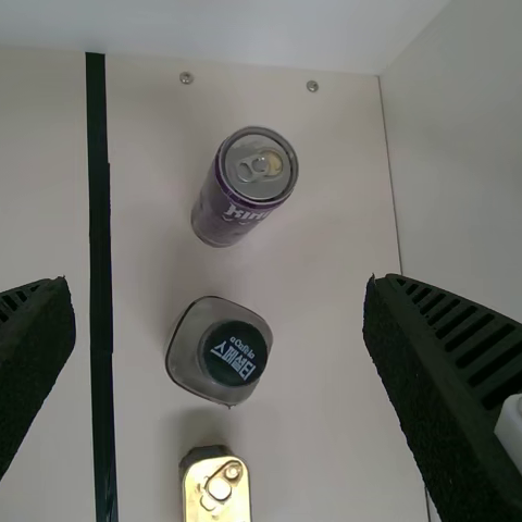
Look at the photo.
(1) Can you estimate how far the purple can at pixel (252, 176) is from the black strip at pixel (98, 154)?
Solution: 200 mm.
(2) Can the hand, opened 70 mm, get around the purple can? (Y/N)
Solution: Y.
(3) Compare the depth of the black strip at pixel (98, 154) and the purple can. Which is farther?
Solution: The black strip.
